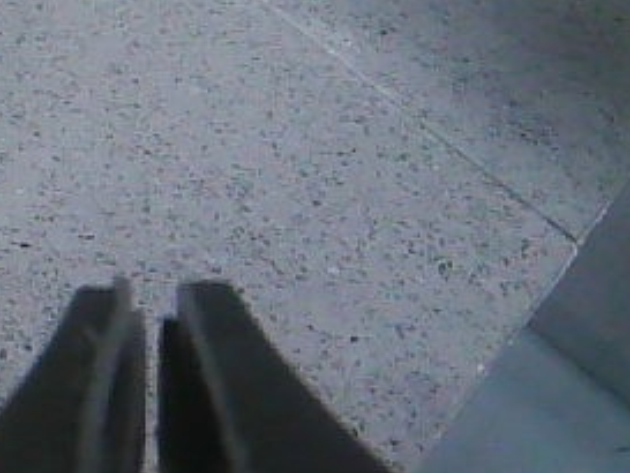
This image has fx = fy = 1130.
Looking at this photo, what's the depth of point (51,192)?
~37.3 cm
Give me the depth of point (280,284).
~38.6 cm
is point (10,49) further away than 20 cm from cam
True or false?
true
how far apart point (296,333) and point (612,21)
~24.9 cm
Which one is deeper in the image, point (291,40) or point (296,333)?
point (291,40)
